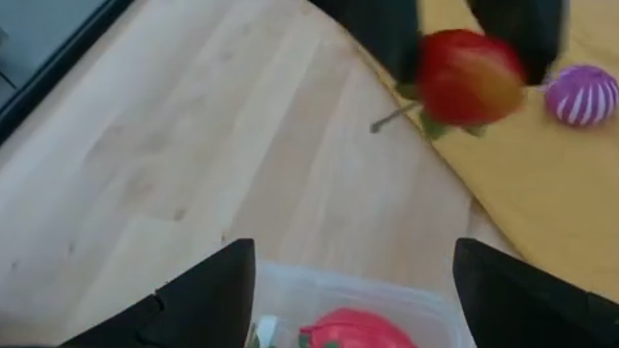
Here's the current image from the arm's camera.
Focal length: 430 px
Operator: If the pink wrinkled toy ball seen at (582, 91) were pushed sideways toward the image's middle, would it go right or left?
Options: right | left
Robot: left
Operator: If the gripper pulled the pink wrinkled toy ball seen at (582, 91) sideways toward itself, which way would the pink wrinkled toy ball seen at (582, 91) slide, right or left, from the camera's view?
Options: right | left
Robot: left
